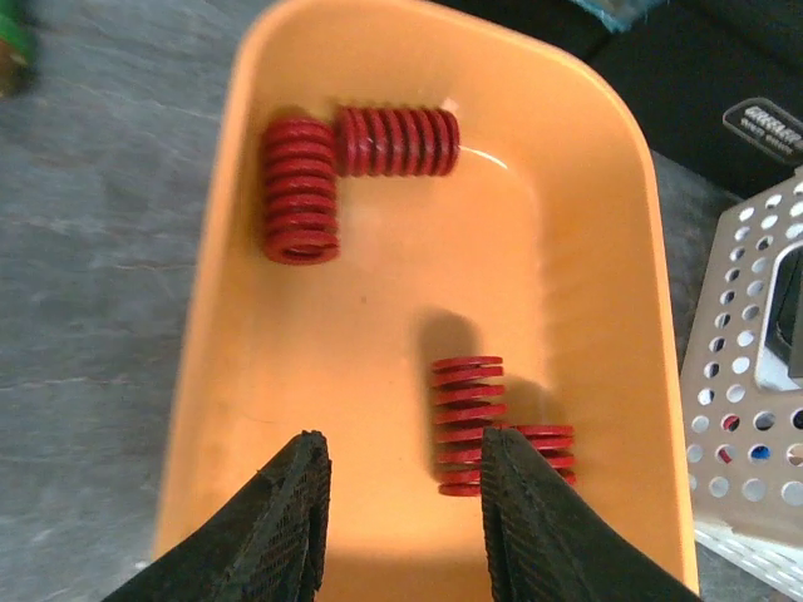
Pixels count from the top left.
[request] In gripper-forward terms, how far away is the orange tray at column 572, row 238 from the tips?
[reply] 15.4 cm
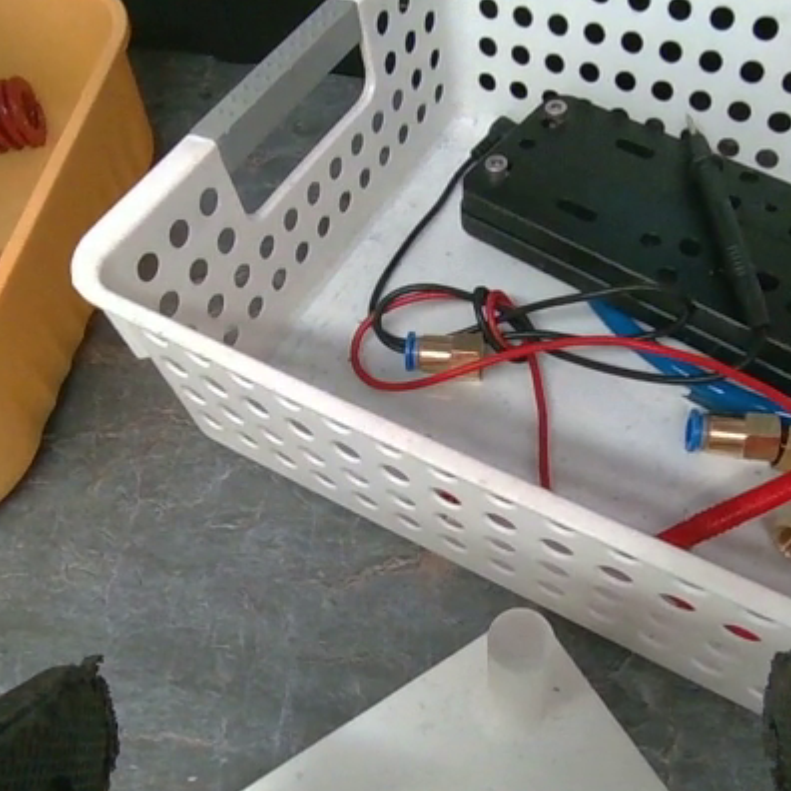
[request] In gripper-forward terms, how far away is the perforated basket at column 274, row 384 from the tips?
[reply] 9.4 cm
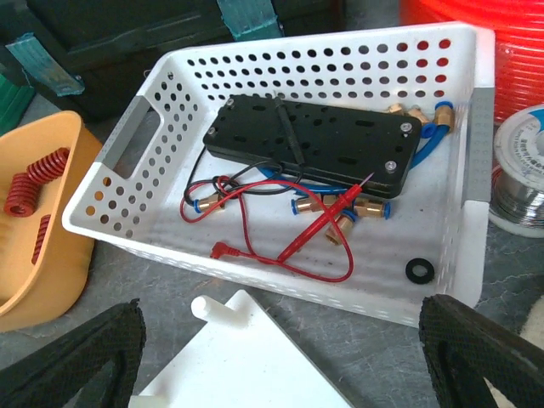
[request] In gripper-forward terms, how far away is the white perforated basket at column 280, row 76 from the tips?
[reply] 26.7 cm
